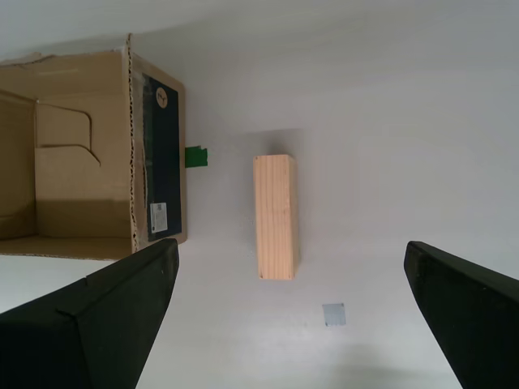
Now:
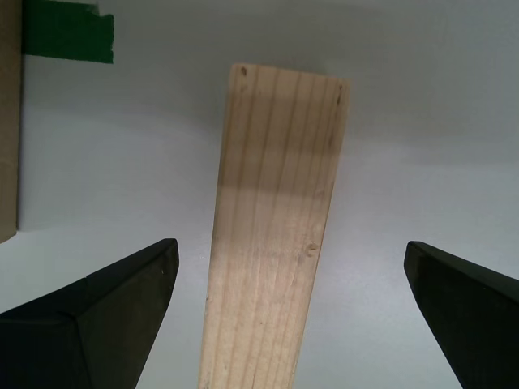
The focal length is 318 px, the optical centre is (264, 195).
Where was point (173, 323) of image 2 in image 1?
[245, 280]
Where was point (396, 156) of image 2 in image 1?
[326, 178]
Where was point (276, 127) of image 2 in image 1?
[268, 172]
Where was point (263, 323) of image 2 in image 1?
[276, 241]
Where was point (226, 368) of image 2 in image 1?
[266, 263]
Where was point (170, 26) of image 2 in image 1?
[230, 148]
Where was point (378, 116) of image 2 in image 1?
[314, 164]
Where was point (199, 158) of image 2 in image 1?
[247, 195]
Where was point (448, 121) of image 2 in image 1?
[342, 160]
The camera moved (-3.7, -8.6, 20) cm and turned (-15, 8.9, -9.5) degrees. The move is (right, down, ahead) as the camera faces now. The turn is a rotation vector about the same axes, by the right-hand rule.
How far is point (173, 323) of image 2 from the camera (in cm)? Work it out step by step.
Match in image 1: (245, 280)
Lens distortion: small
Corrected for the turn = (245, 280) rotated by (15, -8.9, 9.5) degrees = (189, 188)
Shift in y = 188 - 323 = -135 px
Pixels from centre = 188 - 195 = -7 px
Depth = (focal length · move down - pixels from centre · move ahead) / shift = (318 · (-8.6) - (-7) · 20) / (-135) = (-2734.8 - (-140)) / (-135) = -2594.8 / (-135) = 19.2 cm
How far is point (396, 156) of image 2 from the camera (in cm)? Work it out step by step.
Match in image 1: (326, 178)
Lens distortion: small
Corrected for the turn = (326, 178) rotated by (15, -8.9, 9.5) degrees = (287, 100)
Shift in x = 287 - 396 = -109 px
Pixels from centre = 287 - 264 = 23 px
Depth = (focal length · move right - pixels from centre · move ahead) / shift = (318 · (-3.7) - 23 · 20) / (-109) = (-1176.6 - 460) / (-109) = -1636.6 / (-109) = 15.0 cm
